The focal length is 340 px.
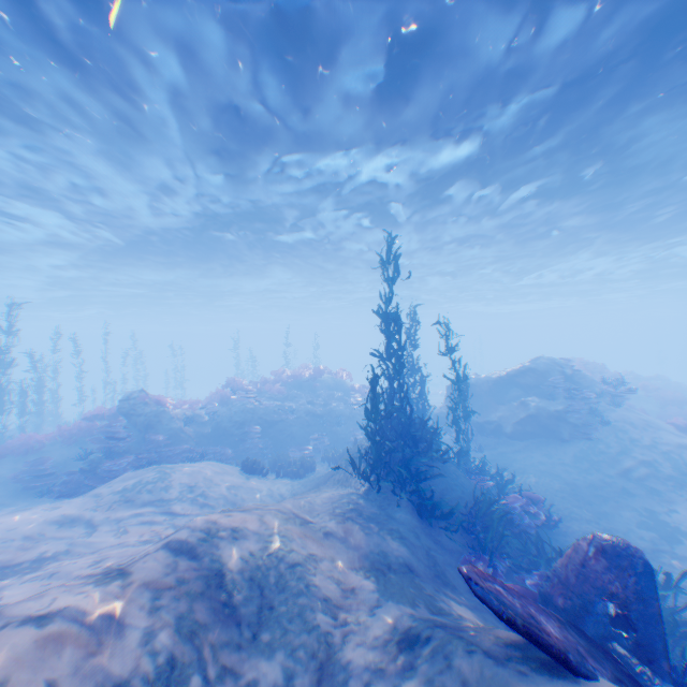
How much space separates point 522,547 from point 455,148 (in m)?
13.1

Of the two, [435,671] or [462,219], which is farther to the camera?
[462,219]

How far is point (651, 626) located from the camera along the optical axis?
4348 mm

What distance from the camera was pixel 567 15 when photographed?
7.95 meters

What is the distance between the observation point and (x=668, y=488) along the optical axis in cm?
1216

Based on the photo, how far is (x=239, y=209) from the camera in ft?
57.9

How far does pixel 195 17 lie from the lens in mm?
7770

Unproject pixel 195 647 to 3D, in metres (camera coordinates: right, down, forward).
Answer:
(-1.46, 3.01, 3.40)

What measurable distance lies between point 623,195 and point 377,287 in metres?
23.0

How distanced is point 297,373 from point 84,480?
12.6 metres

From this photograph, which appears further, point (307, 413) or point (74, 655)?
point (307, 413)

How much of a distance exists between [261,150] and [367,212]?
23.2 ft

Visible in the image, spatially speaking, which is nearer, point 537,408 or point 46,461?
point 46,461

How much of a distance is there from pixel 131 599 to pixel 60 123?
14058mm

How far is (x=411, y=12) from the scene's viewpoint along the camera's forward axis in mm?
7777

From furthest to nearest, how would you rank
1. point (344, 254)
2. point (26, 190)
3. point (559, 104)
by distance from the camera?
point (344, 254) > point (26, 190) > point (559, 104)

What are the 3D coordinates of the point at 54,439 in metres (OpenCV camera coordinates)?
(-12.99, 4.32, 15.43)

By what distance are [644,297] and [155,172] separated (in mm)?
63771

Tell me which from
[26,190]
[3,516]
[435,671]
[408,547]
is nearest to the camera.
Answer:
[435,671]

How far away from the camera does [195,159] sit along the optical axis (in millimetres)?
13172

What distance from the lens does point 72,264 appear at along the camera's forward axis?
2636 cm

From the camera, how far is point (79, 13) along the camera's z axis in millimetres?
7605

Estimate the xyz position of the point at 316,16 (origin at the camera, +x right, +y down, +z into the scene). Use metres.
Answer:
(-0.62, -7.44, 7.82)
